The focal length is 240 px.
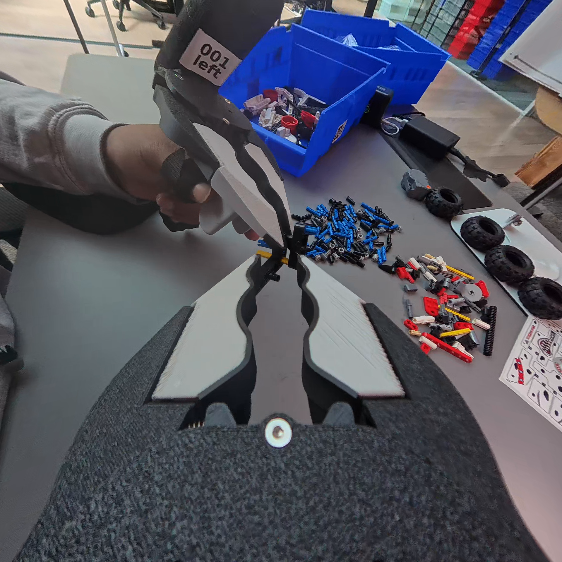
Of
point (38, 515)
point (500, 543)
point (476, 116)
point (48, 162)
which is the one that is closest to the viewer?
point (500, 543)

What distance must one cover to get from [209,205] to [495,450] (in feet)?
1.09

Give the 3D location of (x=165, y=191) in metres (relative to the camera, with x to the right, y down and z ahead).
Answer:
(-0.102, -0.079, 0.209)

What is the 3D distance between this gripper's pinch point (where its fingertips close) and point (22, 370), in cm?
22.9

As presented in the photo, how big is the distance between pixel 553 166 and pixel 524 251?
2.32 metres

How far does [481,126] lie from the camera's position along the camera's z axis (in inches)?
96.22

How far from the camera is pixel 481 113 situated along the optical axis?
2646 mm

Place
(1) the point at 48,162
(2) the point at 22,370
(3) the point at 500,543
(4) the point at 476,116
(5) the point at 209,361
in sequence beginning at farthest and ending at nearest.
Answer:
(4) the point at 476,116 > (1) the point at 48,162 > (2) the point at 22,370 > (5) the point at 209,361 > (3) the point at 500,543

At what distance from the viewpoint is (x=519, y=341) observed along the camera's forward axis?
0.28 m

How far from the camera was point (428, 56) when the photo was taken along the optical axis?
515mm

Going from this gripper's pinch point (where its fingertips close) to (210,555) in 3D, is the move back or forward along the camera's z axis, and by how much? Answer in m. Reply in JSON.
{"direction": "back", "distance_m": 0.116}

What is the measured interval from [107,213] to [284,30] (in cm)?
47.8

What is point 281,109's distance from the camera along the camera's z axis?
0.46 m

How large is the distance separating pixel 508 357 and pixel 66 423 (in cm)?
43.2

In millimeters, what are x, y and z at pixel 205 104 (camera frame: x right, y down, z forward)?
(-56, -131, 175)

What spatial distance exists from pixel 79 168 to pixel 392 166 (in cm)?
46.9

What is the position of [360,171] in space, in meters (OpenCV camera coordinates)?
(0.141, -0.195, 0.419)

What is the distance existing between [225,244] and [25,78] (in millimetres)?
2517

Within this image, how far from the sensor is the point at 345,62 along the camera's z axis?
459 mm

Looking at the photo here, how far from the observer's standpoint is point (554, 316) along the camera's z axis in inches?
11.35

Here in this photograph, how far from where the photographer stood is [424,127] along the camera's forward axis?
490 mm

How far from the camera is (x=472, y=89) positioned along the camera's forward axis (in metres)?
3.05

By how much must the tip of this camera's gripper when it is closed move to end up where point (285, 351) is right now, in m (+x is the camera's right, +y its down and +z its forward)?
(0.004, 0.085, 0.080)

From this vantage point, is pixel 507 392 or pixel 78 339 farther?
pixel 507 392

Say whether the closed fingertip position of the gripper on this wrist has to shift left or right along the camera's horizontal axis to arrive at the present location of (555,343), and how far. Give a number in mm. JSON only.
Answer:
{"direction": "right", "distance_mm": 334}

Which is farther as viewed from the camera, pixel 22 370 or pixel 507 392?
pixel 507 392

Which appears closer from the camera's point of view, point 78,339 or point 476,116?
point 78,339
